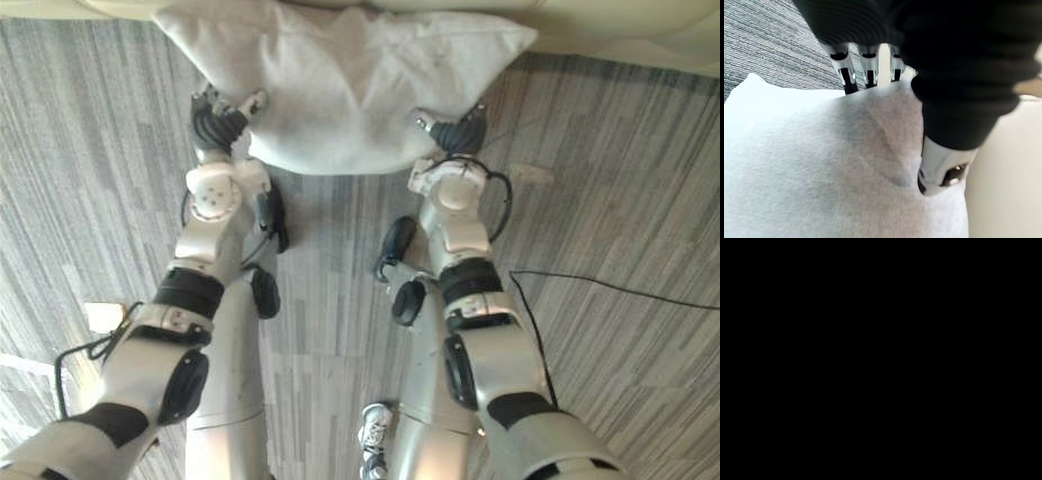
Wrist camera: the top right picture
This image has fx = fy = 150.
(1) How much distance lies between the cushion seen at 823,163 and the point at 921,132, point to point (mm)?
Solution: 71 millimeters
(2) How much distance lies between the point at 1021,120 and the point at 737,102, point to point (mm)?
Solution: 296 millimeters
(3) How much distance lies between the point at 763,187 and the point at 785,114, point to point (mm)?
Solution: 57 millimeters
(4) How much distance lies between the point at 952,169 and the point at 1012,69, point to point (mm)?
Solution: 50 millimeters
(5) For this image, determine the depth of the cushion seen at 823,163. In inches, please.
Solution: 4 inches
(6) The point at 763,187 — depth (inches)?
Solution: 4 inches
